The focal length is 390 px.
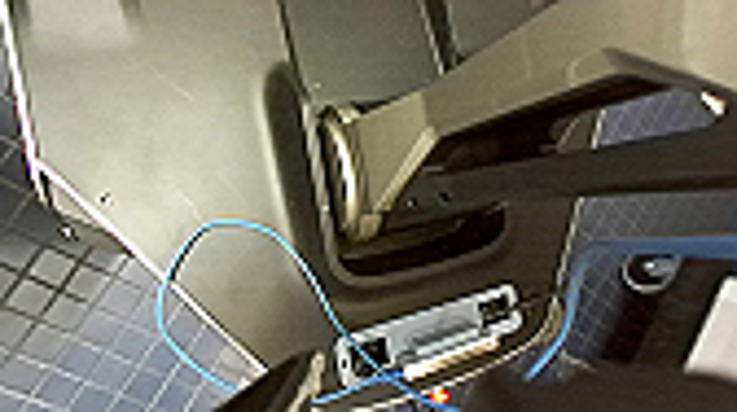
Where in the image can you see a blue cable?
(160, 295)

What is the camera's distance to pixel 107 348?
618 millimetres

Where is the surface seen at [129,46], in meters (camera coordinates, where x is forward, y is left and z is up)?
(0.341, 0.204, 0.149)

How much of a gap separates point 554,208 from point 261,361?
1.227 feet

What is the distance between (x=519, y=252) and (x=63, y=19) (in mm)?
498

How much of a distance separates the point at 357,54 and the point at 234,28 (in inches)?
5.37

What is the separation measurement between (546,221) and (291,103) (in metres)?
0.32

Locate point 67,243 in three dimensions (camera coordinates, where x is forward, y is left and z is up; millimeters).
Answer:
(590, 446, -40)

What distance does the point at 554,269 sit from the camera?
1.564ft

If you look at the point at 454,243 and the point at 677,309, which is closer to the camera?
the point at 454,243

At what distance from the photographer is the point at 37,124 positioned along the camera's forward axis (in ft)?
1.04

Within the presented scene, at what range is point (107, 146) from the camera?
0.33 metres

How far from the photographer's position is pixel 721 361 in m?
0.74

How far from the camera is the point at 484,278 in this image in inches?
17.47

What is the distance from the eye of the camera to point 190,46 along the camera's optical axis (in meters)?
0.36

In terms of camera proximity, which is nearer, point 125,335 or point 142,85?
point 142,85

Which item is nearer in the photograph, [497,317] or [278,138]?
[278,138]

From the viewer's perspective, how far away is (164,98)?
1.133 ft
